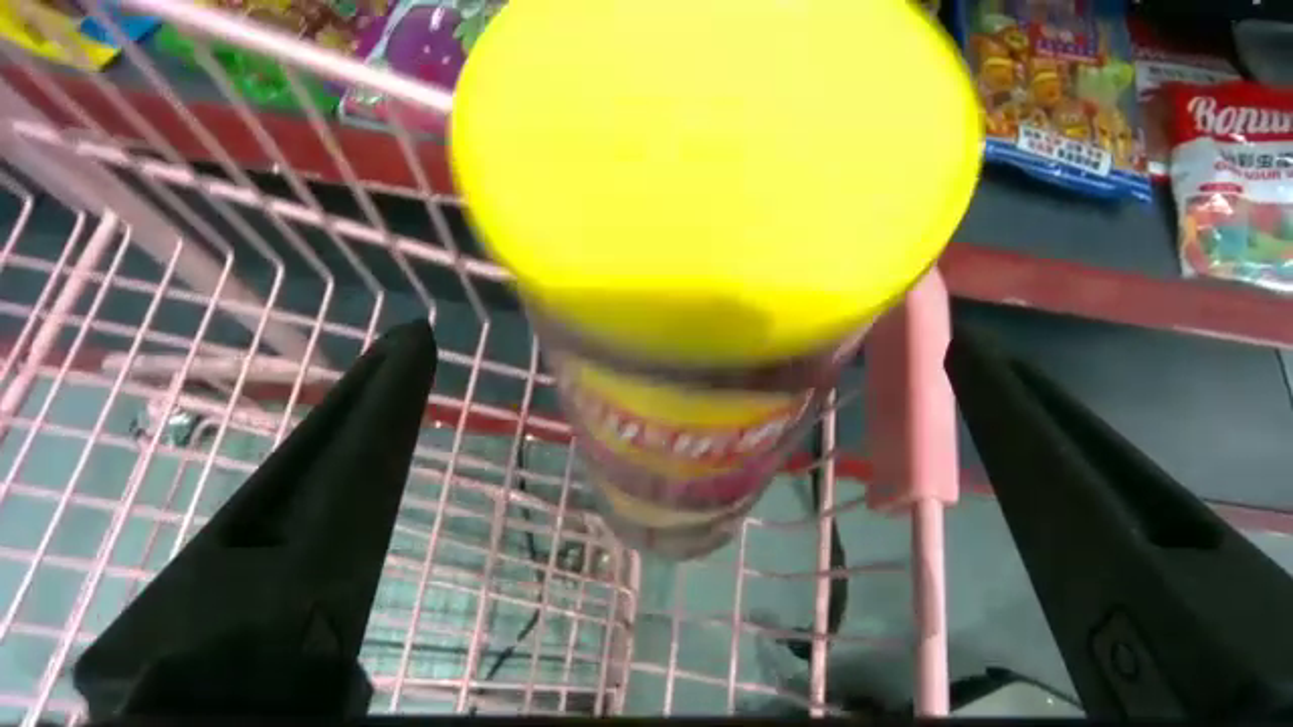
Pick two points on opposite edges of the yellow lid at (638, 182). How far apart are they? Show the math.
True size ≈ 6.7 cm
Edges: (457, 182), (974, 182)
Apparent size = 974 - 457 = 517 px
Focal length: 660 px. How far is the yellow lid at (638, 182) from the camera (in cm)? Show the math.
Distance = focal length · true size / apparent size = 660 · 6.7 / 517 = 8.6 cm
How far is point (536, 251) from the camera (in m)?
0.082
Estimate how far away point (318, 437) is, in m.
0.095
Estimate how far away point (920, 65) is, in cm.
8.7
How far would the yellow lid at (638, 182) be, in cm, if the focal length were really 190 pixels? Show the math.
Distance = focal length · true size / apparent size = 190 · 6.7 / 517 = 2.5 cm
